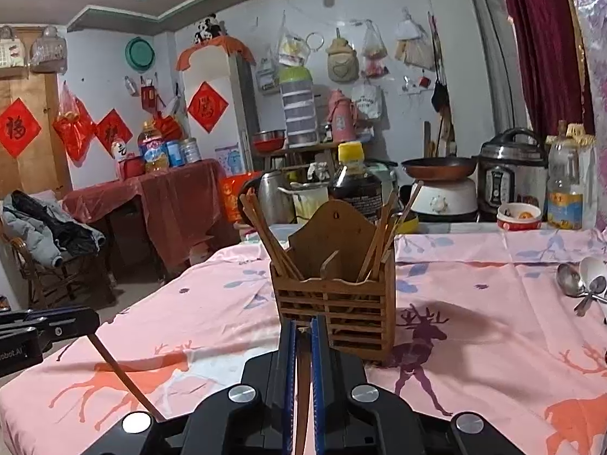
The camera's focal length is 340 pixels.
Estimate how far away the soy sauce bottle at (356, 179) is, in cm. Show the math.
Physical size ≈ 5.9 cm
Edge pixels: (338, 175), (382, 185)
Size in the image = √((382 − 338)² + (185 − 175)²) = 45 px
Depth = focal length × physical size ÷ size in the image = 340 × 5.9 ÷ 45 = 44.6 cm
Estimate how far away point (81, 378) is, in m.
0.408
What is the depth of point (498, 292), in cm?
48.6
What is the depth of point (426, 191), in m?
0.969
